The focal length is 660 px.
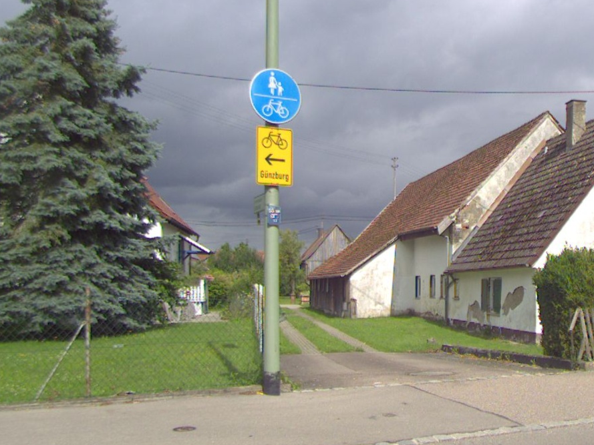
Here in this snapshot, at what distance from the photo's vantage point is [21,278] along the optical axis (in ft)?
59.9

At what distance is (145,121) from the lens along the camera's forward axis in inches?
884

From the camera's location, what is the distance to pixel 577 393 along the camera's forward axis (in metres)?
7.26

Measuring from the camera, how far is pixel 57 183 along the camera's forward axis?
60.9 feet

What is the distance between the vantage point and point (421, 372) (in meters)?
9.03

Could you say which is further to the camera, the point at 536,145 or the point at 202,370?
the point at 536,145

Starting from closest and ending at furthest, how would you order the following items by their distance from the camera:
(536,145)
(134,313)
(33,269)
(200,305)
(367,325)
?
(33,269)
(134,313)
(367,325)
(536,145)
(200,305)

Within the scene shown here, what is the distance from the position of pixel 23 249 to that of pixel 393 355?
10.4m

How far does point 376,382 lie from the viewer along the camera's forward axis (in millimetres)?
8087

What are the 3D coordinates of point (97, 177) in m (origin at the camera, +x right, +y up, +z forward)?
(-5.03, 1.08, 18.24)

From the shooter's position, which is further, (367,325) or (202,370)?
(367,325)

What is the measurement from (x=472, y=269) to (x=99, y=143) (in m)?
12.6

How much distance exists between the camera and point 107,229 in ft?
64.9

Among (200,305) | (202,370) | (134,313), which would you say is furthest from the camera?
(200,305)

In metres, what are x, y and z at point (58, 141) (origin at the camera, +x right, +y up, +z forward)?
(-6.30, 2.06, 19.29)

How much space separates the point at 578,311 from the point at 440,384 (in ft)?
10.5

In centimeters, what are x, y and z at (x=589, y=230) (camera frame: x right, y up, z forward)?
(863, -19, 1839)

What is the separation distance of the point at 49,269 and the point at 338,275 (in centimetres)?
1673

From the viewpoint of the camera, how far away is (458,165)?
32.1 metres

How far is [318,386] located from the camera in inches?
309

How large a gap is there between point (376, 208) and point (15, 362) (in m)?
35.5

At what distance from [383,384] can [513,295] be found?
1259 centimetres

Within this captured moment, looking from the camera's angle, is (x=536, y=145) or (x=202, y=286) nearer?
(x=536, y=145)
